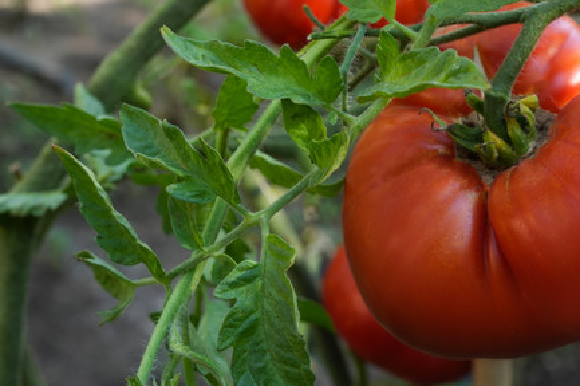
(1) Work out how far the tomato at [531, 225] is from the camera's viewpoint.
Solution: Approximately 35.5 cm.
